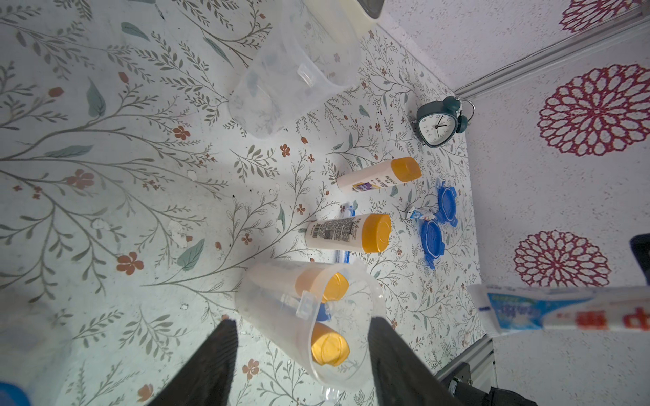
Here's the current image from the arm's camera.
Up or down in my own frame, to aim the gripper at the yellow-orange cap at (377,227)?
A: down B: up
A: down
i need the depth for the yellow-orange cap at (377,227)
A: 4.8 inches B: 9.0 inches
B: 9.0 inches
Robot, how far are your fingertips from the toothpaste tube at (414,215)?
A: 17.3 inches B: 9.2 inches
A: 17.3 inches
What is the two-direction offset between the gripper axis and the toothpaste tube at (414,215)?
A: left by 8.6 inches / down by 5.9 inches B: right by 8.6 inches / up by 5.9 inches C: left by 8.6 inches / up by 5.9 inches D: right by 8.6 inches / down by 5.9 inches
D: right by 8.6 inches / down by 5.9 inches
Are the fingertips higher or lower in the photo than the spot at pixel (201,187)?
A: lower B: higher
A: lower
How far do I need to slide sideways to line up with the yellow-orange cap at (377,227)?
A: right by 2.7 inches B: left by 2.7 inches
A: right by 2.7 inches
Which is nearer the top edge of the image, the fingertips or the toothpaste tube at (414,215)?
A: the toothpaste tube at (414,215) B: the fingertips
A: the toothpaste tube at (414,215)
